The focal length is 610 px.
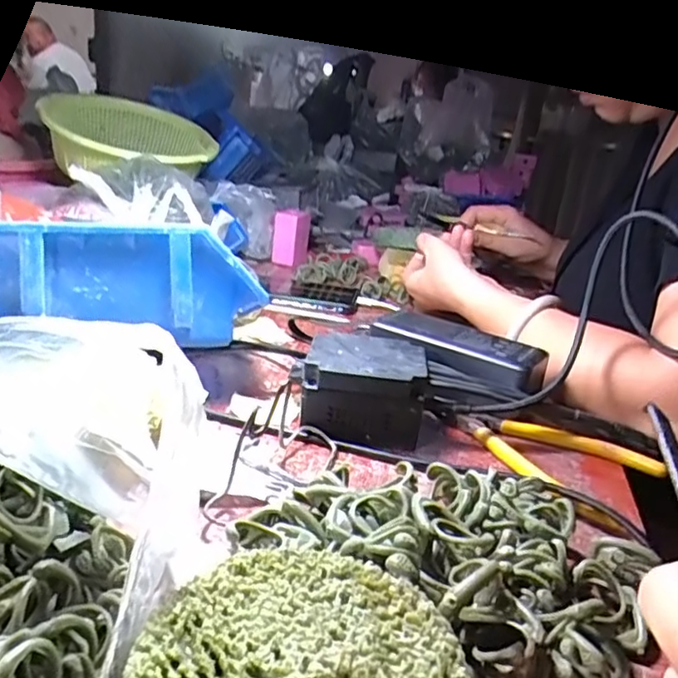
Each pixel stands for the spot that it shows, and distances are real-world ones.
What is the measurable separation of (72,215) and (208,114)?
44.9cm

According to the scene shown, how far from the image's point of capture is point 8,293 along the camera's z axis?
1.237 feet

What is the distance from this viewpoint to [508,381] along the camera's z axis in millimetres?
418

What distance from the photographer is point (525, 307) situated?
21.17 inches

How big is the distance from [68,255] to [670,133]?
468mm

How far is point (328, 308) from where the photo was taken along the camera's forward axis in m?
0.66

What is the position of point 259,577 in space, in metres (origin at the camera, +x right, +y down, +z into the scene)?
(-0.028, 0.083, 0.215)

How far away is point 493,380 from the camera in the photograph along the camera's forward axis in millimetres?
418

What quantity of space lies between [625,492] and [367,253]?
1.810 ft

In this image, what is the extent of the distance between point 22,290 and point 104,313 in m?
0.05

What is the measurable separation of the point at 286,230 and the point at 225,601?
65.7cm

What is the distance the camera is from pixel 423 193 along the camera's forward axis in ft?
3.86

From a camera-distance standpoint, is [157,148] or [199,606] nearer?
[199,606]

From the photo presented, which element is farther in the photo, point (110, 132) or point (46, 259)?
point (110, 132)

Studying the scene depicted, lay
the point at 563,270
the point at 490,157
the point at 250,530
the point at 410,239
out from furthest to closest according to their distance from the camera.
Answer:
the point at 490,157, the point at 410,239, the point at 563,270, the point at 250,530

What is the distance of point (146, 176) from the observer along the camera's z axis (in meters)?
0.63

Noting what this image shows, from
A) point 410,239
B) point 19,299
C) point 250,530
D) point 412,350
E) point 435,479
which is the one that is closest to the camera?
point 250,530

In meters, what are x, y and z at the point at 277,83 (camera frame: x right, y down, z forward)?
(-0.144, -0.593, 1.424)

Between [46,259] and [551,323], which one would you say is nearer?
[46,259]

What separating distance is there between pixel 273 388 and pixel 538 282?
54.7 cm

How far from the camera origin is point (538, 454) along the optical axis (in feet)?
1.34

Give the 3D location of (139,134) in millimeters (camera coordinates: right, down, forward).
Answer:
(-265, -271, 812)

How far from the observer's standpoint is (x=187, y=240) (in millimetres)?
399
